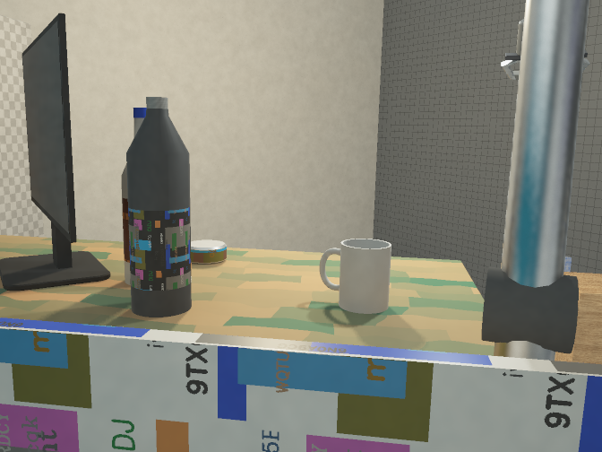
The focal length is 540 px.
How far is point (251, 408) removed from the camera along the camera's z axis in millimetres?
382

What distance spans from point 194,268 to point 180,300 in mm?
266

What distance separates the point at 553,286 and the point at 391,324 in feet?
1.12

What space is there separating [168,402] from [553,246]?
1.095 ft

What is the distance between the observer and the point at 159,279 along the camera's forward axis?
2.518ft

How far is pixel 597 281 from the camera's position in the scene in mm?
2214

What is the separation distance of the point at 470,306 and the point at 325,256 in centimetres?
24.6

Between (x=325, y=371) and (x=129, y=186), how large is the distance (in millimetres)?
495

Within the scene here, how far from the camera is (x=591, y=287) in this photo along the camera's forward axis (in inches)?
83.44

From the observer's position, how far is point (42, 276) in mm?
937

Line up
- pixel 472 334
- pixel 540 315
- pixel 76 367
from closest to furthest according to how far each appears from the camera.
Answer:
pixel 76 367
pixel 540 315
pixel 472 334

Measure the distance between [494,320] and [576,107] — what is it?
0.642 ft

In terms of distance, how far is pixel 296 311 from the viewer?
0.81 m

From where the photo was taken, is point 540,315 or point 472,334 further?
point 472,334

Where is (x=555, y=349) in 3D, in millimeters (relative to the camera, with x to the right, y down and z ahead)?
(216, 105, 453)

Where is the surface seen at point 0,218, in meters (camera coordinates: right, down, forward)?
(-1.280, -0.032, 2.308)

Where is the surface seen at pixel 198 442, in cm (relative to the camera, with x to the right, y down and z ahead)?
(-7.5, 15.8, 39.3)

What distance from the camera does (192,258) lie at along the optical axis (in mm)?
1083

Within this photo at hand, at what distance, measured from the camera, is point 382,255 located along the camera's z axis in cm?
80.2

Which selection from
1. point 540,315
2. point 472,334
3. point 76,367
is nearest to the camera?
point 76,367

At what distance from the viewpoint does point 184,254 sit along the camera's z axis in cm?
78.5

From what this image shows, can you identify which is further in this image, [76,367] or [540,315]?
[540,315]
